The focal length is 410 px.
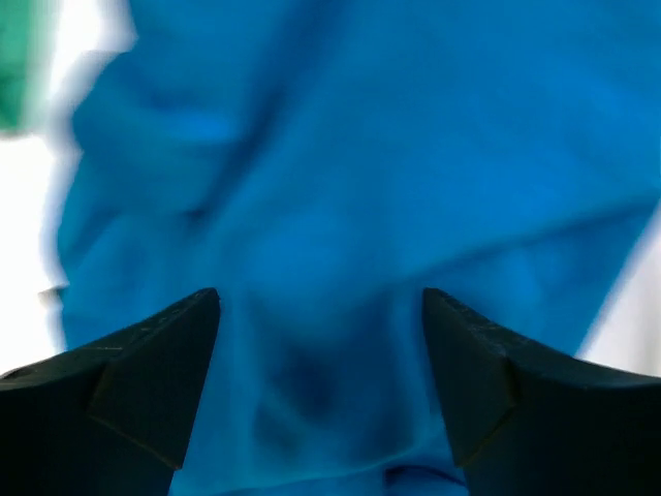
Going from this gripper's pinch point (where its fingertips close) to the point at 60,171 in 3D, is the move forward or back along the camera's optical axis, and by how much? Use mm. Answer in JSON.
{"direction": "forward", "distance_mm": 77}

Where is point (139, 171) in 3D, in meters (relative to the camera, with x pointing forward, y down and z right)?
(0.140, -0.029, -0.068)

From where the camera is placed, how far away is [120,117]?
0.128 metres

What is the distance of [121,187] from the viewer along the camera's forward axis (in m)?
0.148

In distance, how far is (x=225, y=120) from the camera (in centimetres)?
12.8

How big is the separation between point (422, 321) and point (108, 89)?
0.130 metres

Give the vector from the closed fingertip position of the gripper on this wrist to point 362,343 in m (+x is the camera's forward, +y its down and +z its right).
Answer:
(0.001, 0.017, 0.016)

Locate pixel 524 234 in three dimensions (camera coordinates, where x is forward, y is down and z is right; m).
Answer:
(0.134, -0.007, 0.064)

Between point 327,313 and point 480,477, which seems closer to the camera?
point 480,477

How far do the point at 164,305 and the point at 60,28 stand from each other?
0.159 metres

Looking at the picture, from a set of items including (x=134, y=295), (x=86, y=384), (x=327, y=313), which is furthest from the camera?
(x=134, y=295)

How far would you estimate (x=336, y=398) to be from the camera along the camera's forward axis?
15.5 centimetres

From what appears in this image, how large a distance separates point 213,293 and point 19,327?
0.205m

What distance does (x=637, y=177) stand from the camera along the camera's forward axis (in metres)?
0.127

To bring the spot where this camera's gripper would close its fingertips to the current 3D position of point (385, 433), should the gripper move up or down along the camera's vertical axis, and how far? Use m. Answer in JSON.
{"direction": "down", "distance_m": 0.051}

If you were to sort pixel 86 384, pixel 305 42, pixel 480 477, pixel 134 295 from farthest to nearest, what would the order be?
pixel 134 295 → pixel 305 42 → pixel 480 477 → pixel 86 384

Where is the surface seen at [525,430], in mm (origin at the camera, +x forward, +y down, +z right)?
(70, 31, 34)

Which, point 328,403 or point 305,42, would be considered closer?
point 305,42

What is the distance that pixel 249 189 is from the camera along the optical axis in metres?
0.146

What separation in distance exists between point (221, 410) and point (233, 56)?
5.47 inches

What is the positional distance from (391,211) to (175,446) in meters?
0.098

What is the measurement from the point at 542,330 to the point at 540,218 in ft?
0.148

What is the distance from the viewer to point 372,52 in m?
0.129

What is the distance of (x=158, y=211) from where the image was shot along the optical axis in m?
0.153

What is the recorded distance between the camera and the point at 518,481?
76 mm

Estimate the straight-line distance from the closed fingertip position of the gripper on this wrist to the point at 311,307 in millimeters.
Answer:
4

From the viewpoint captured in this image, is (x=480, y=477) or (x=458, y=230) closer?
(x=480, y=477)
